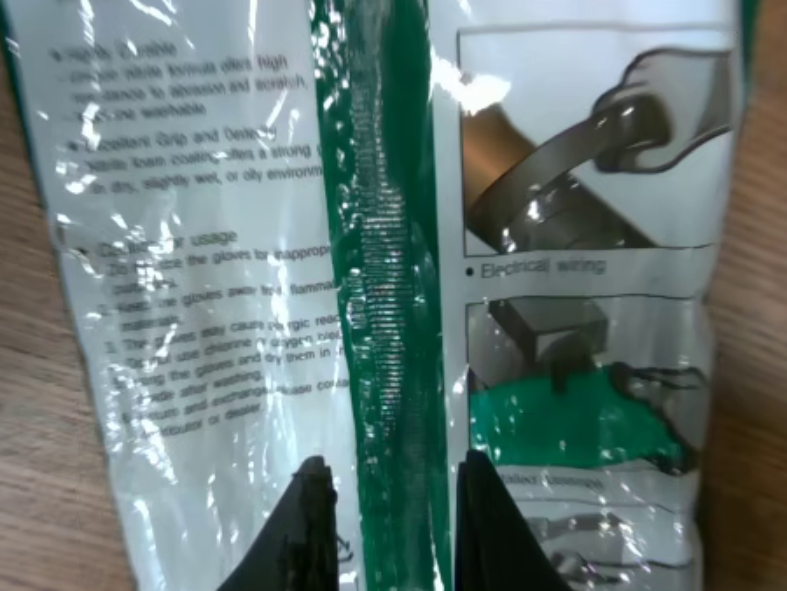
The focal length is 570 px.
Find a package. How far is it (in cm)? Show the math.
Position in the image: (382, 165)
Endpoints: (63, 285), (707, 285)
Size in the image = 707 - 63 = 644 px
Real size ≈ 12.2 cm
Distance from the camera = focal length × real size / size in the image = 570 × 12.2 / 644 = 10.8 cm
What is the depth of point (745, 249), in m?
0.127
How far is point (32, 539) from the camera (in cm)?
13.3
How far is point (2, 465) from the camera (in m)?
0.128
